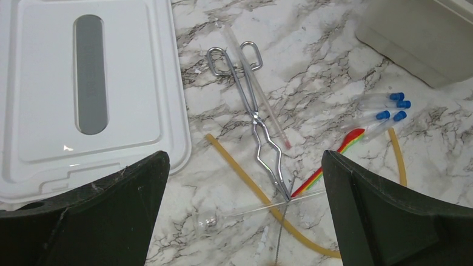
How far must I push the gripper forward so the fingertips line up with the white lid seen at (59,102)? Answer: Around 5.5 inches.
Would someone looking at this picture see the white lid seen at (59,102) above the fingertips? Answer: Yes.
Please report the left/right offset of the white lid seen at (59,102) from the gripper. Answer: Left by 9.1 inches.
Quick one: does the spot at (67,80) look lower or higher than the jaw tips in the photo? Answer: Higher.
